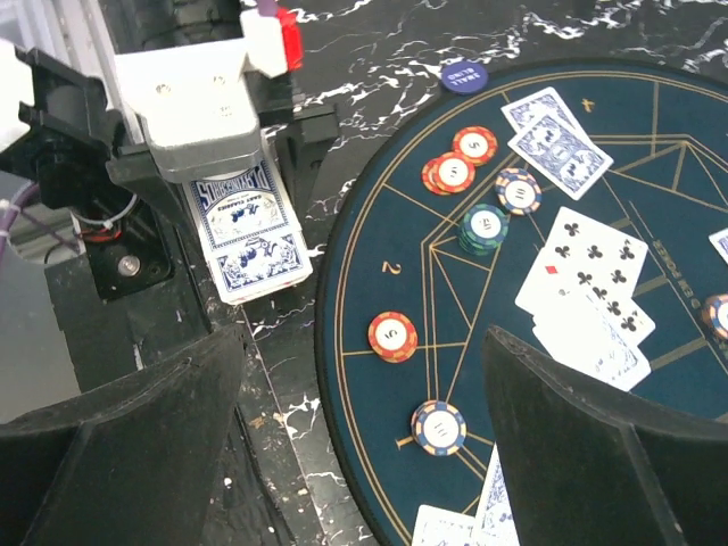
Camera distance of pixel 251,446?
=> 38.1 cm
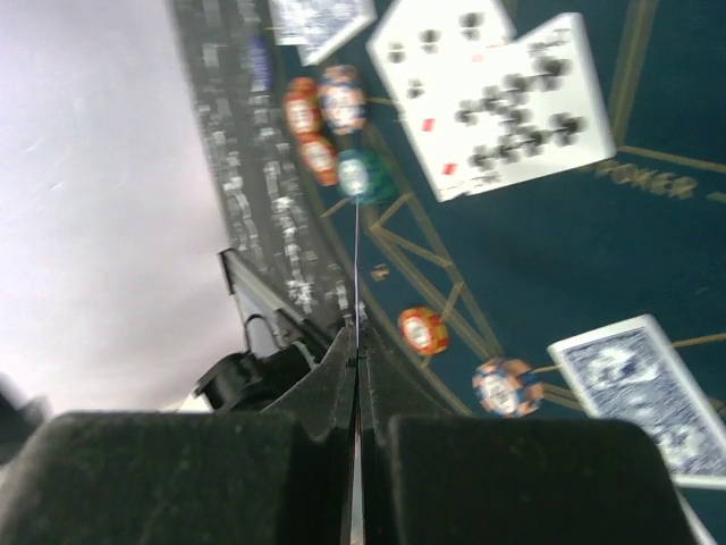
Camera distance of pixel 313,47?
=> 33.9 cm
